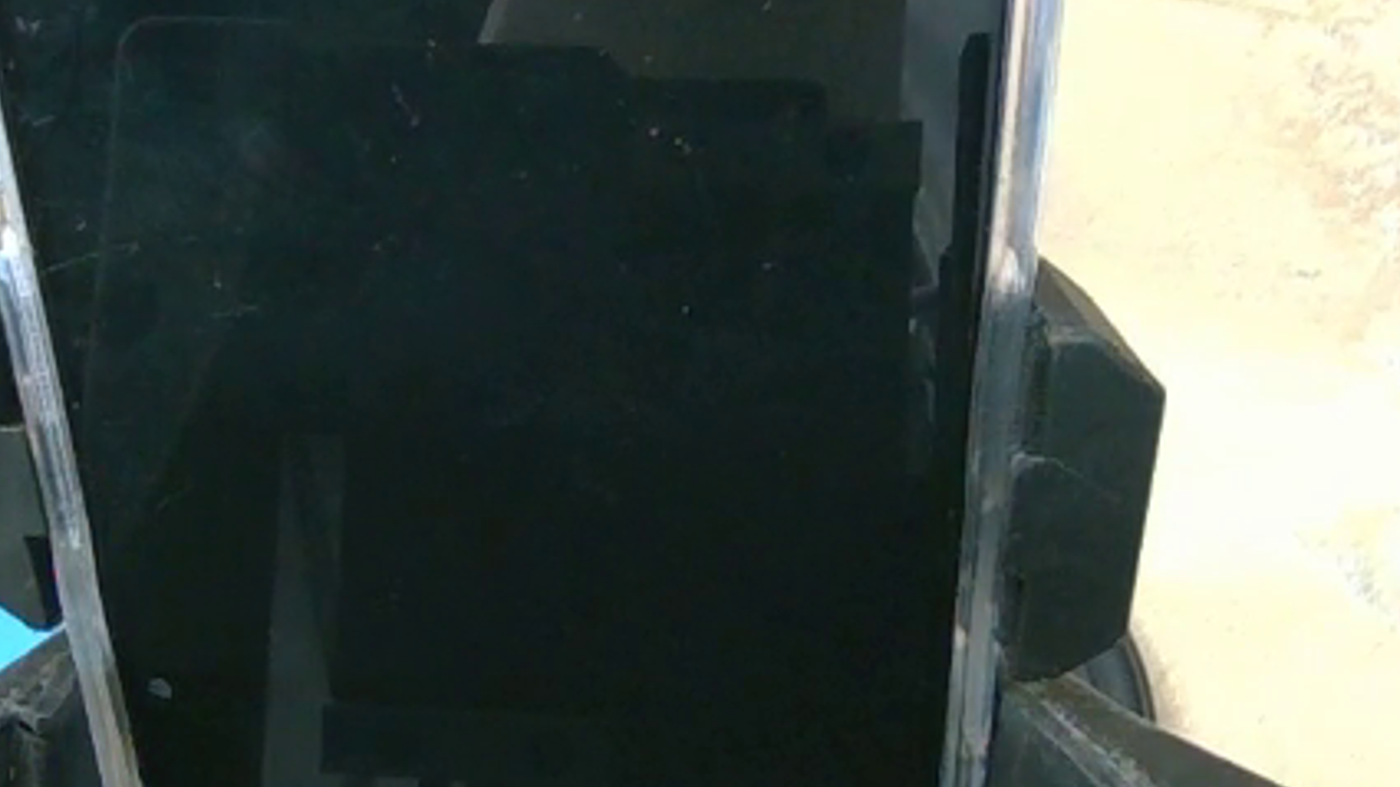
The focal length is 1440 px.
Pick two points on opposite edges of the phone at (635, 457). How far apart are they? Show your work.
Physical span: about 7.2 cm
Opposite edges: (37, 457), (1006, 457)
Span in pixels = 1006 - 37 = 969 px
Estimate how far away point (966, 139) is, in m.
0.096
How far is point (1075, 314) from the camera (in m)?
0.109
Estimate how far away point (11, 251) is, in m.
0.103
